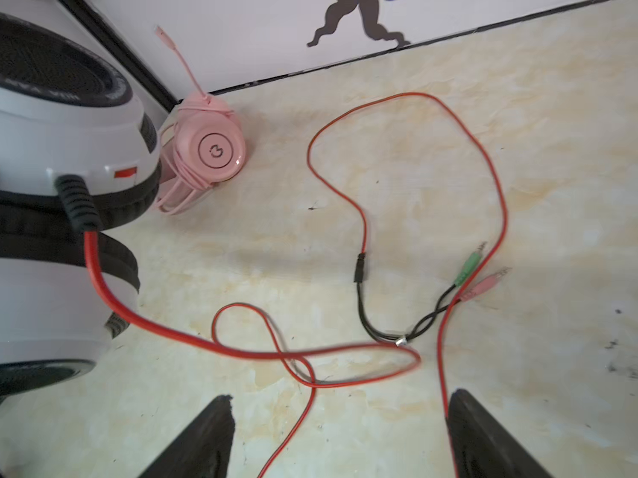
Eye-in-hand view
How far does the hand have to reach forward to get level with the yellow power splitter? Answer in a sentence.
This photo doesn't show any yellow power splitter.

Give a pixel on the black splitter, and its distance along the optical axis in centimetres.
(359, 268), 30 centimeters

